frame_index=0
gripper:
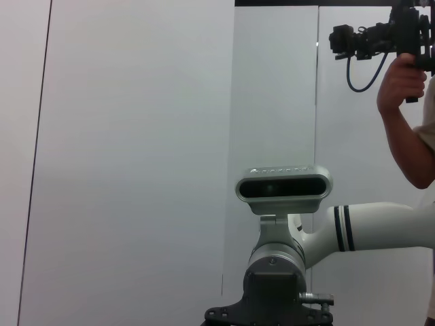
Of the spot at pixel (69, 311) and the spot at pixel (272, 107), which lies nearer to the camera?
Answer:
The spot at pixel (69, 311), by the look of it.
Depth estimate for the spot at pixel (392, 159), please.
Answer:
Roughly 1.45 metres from the viewpoint.
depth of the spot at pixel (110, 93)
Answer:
It's roughly 0.90 metres from the lens.
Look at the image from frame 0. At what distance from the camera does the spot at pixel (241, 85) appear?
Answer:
It's roughly 1.55 metres from the lens.
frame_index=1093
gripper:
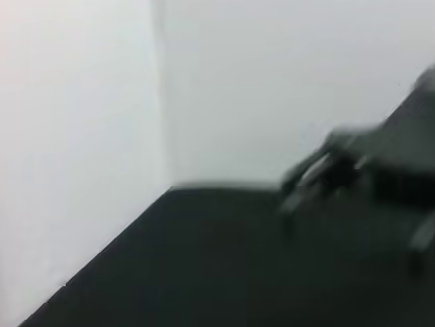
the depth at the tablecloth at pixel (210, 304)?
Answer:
I'd say 0.66 metres.
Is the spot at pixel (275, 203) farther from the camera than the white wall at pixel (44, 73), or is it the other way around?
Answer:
The spot at pixel (275, 203) is further away.
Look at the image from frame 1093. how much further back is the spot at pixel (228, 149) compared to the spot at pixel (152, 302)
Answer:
That's about 0.30 metres.
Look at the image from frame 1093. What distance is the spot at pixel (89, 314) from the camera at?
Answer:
About 0.66 metres from the camera.
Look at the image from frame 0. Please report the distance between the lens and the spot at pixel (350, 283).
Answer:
About 1.43 metres from the camera.
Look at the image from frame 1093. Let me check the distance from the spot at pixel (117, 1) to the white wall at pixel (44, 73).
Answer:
Roughly 0.18 metres in a straight line.
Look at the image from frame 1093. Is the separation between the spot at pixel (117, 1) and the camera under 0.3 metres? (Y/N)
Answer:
N
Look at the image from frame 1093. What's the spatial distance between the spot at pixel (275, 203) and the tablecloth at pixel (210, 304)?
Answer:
0.25 metres
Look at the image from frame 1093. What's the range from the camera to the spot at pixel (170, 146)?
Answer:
Depth: 0.97 metres.
